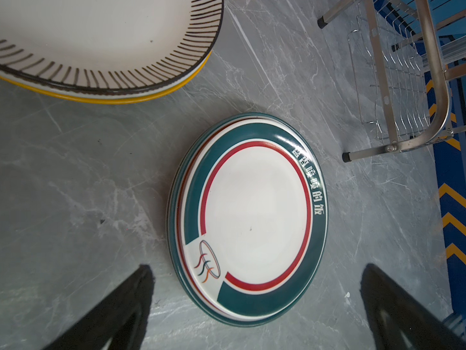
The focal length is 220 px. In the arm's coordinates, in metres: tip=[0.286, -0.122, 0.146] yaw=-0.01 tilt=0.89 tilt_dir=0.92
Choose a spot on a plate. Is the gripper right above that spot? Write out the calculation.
Plate: pixel (248, 207)
Where the gripper would land: (188, 243)
Error right in the image ≈ 0.063 m
Error up in the image ≈ 0.025 m
Image right, in the arm's axes = (cos(yaw), sin(yaw)) = (cos(-0.01), sin(-0.01)) = (1.000, -0.010)
Image up, in the arm's axes = (-sin(yaw), cos(yaw)) = (0.010, 1.000)
Move = error right × image right + error up × image up = 0.063 × (1.000, -0.010) + 0.025 × (0.010, 1.000) = (0.063, 0.024) m
Target = tip + move = (0.286, -0.122) + (0.063, 0.024) = (0.349, -0.098) m
Length of the move = √(0.063² + 0.024²) = 0.067 m
Lined up (within 0.02 m)? 0.067 ≥ 0.02, so no
